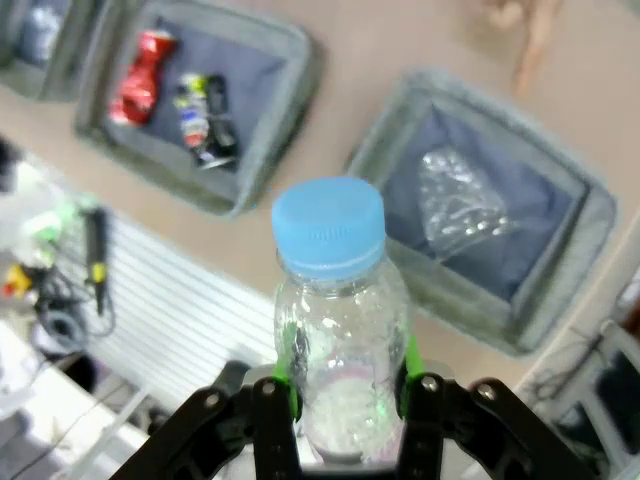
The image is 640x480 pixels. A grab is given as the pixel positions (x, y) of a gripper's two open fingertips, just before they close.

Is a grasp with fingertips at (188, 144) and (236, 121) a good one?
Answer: Yes

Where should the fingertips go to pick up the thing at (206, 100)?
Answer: [[182, 132], [236, 106]]

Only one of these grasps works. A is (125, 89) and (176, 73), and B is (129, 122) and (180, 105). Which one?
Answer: A

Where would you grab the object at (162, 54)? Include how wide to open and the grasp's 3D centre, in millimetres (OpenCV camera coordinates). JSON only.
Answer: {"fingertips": [[131, 62], [171, 79]], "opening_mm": 79, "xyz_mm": [-220, -236, 410]}

